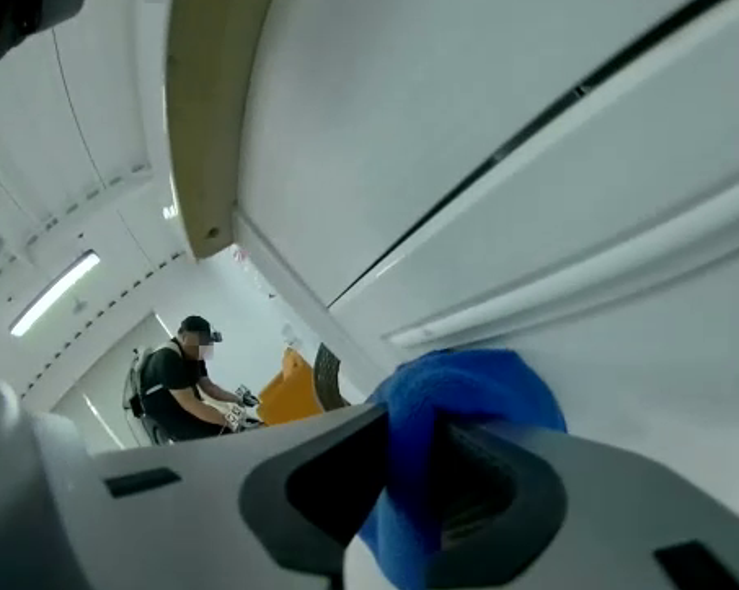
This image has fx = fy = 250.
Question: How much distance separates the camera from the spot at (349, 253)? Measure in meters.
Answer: 0.11 m

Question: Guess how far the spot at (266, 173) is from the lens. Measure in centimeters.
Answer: 11 cm

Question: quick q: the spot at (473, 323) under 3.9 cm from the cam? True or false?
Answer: False

